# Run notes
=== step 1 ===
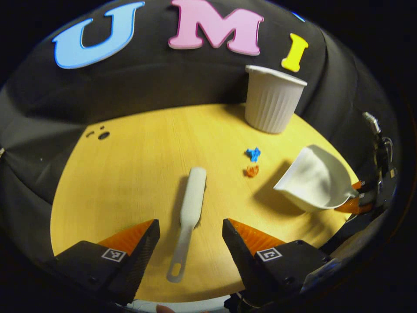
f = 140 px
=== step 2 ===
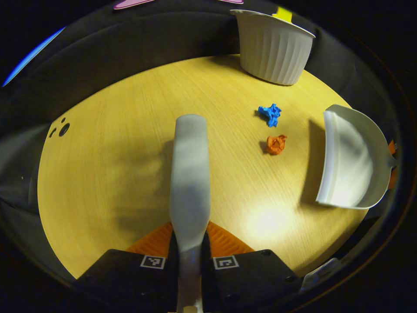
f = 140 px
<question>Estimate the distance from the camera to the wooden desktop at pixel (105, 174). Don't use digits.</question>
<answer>one hundred ninety-nine millimetres</answer>
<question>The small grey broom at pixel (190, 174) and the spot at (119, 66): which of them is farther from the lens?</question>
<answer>the spot at (119, 66)</answer>
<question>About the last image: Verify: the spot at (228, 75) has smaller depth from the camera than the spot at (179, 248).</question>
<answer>no</answer>
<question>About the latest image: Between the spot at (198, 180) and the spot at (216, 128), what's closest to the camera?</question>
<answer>the spot at (198, 180)</answer>
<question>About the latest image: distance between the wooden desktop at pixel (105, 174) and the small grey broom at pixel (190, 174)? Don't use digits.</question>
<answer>one hundred ninety millimetres</answer>
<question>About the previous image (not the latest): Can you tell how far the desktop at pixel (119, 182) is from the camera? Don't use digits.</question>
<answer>three hundred millimetres</answer>
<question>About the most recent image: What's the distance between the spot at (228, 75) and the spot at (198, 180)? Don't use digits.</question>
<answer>three hundred sixty millimetres</answer>
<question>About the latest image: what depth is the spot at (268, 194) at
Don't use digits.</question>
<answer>one hundred ninety-six millimetres</answer>
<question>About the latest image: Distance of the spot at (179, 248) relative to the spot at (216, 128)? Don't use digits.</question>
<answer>two hundred twelve millimetres</answer>
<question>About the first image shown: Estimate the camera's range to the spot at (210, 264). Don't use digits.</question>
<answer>one hundred ninety-five millimetres</answer>
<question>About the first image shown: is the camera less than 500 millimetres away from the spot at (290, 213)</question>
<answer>yes</answer>
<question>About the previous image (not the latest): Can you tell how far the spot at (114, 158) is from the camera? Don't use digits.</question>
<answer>three hundred fifty-four millimetres</answer>
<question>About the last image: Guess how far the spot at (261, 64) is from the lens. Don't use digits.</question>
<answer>two hundred sixty-six millimetres</answer>
